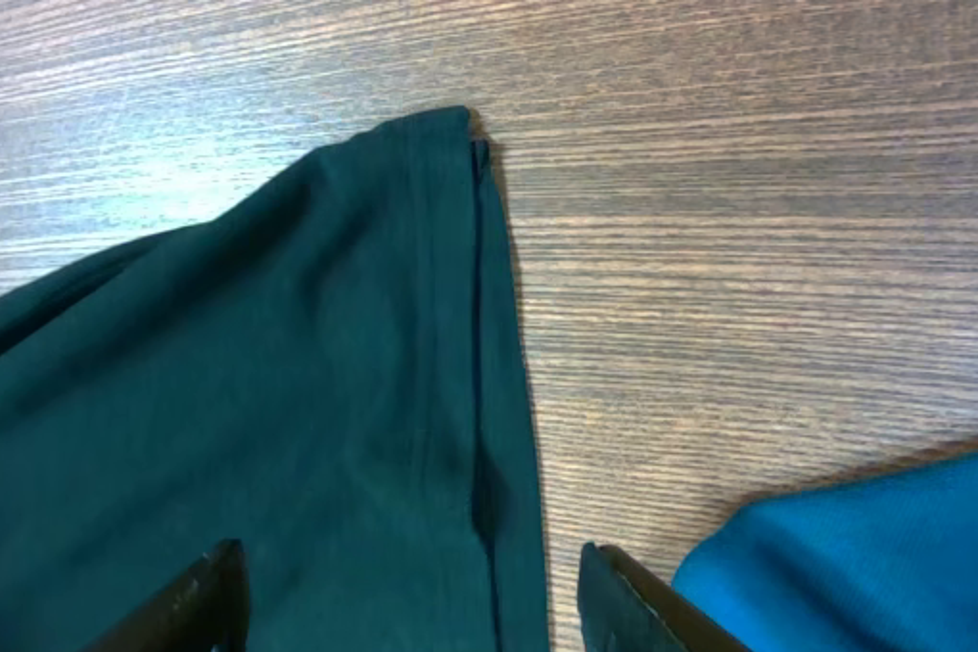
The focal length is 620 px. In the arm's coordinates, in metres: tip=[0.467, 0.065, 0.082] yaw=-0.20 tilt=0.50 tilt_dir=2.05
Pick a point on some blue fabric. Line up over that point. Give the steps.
Blue fabric: pixel (869, 578)
Going straight down, the gripper lands at: (531, 451)
Gap right in the image ≈ 0.083 m
Gap up in the image ≈ -0.022 m
Image right, in the arm's axes = (cos(yaw), sin(yaw)) = (cos(-0.20), sin(-0.20)) = (0.980, -0.199)
Image up, in the arm's axes = (-sin(yaw), cos(yaw)) = (0.199, 0.980)
Move = gap right × image right + gap up × image up = 0.083 × (0.980, -0.199) + (-0.022) × (0.199, 0.980) = (0.077, -0.038) m
Goal = tip + move = (0.467, 0.065) + (0.077, -0.038) = (0.544, 0.027) m
Distance to move = √(0.077² + (-0.038)²) = 0.086 m
Already lined up (within 0.02 m)? 0.086 ≥ 0.02, so no
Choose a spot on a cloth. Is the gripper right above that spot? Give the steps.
Cloth: pixel (248, 382)
Going straight down, the gripper lands at: (531, 451)
Gap right in the image ≈ -0.099 m
Gap up in the image ≈ 0.016 m
Image right, in the arm's axes = (cos(yaw), sin(yaw)) = (cos(-0.20), sin(-0.20)) = (0.980, -0.199)
Image up, in the arm's axes = (-sin(yaw), cos(yaw)) = (0.199, 0.980)
Move = gap right × image right + gap up × image up = -0.099 × (0.980, -0.199) + 0.016 × (0.199, 0.980) = (-0.094, 0.035) m
Goal = tip + move = (0.467, 0.065) + (-0.094, 0.035) = (0.373, 0.100) m
Distance to move = √((-0.094)² + 0.035²) = 0.100 m
Lined up (within 0.02 m)? 0.100 ≥ 0.02, so no
